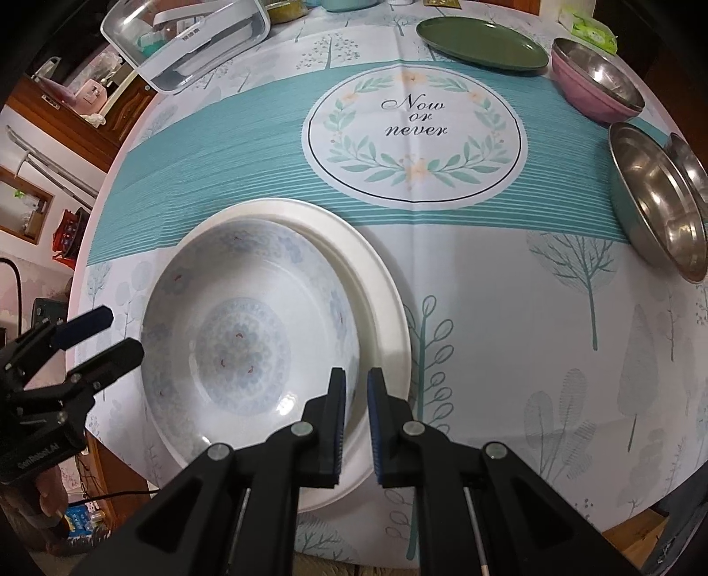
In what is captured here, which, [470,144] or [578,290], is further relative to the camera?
[470,144]

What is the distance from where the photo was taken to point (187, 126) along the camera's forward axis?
0.268 m

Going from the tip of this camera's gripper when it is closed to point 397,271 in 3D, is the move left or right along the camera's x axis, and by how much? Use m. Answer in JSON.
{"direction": "right", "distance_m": 0.026}

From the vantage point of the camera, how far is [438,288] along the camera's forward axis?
0.537 feet

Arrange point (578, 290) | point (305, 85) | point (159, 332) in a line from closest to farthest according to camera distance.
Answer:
1. point (578, 290)
2. point (159, 332)
3. point (305, 85)

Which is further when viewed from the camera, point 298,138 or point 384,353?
point 298,138

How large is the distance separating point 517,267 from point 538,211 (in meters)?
0.053

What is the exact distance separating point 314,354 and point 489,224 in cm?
14.4

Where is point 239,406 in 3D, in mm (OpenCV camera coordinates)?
(-80, 70, 166)

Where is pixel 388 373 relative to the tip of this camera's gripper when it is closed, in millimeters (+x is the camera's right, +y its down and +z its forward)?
(17, 0, 12)

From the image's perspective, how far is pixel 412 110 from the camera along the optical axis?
0.194 meters

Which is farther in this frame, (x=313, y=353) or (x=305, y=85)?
(x=305, y=85)

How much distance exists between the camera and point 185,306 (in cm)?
18.0

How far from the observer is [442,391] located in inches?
5.98

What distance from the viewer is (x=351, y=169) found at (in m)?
0.192

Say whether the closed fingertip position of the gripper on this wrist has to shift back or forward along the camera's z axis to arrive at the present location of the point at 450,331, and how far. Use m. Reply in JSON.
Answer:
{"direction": "forward", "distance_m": 0.028}

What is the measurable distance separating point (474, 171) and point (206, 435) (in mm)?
282

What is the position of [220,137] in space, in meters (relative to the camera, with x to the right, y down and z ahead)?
(-0.155, -0.193, 0.239)

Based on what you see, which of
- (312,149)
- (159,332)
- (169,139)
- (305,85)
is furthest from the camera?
(169,139)

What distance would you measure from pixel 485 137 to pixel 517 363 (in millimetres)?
181

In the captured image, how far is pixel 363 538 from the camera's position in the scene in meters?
0.140

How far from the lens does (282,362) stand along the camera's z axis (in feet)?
0.534

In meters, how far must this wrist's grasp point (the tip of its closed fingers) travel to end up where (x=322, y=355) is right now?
0.034

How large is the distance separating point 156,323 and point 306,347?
0.420 ft

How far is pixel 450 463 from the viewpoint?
0.061 m

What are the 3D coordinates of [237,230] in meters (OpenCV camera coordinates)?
(-0.079, -0.050, 0.165)

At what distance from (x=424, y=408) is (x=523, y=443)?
74mm
